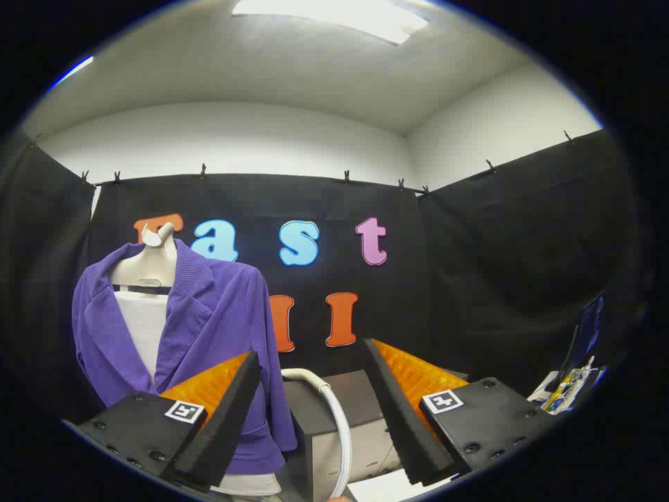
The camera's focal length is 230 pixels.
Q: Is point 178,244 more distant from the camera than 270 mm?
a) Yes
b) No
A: a
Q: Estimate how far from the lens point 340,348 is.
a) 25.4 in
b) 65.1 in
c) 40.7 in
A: c
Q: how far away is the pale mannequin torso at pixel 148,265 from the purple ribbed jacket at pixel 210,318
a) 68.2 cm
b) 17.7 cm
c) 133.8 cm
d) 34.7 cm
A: b
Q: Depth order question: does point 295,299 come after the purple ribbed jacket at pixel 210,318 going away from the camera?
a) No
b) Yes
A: b
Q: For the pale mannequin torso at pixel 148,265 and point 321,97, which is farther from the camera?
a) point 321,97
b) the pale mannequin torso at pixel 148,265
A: a
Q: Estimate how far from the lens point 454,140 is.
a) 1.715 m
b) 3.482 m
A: a
